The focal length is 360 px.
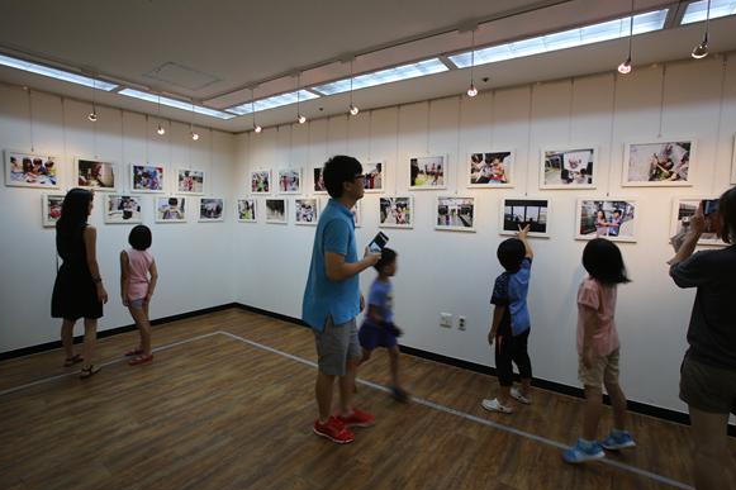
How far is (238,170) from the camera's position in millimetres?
5901

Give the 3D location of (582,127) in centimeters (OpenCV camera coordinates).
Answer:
(189, -105, 326)

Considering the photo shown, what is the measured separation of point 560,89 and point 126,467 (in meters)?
4.46

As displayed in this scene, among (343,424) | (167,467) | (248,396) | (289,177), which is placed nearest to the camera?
(167,467)

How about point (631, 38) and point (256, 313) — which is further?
point (256, 313)

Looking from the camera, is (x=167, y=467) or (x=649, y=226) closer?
(x=167, y=467)

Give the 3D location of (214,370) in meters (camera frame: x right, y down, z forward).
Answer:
(-1.58, 1.29, 3.67)

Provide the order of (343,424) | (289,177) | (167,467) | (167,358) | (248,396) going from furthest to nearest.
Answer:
1. (289,177)
2. (167,358)
3. (248,396)
4. (343,424)
5. (167,467)

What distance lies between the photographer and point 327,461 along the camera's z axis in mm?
2384

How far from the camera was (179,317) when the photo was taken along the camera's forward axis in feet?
17.3

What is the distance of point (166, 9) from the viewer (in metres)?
2.27

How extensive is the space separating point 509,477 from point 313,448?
1.27 m

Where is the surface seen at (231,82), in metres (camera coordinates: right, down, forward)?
(-1.40, -1.66, 3.60)

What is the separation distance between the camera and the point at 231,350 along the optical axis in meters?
4.22

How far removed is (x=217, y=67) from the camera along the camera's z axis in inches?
126

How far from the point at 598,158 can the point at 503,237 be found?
3.39 feet

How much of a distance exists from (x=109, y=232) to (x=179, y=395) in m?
2.56

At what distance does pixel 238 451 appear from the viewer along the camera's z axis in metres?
2.45

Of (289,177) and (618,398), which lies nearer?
(618,398)

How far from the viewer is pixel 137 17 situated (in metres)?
2.35

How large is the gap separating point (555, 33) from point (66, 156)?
16.8ft

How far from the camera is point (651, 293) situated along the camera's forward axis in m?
3.04

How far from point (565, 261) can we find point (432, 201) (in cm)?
143
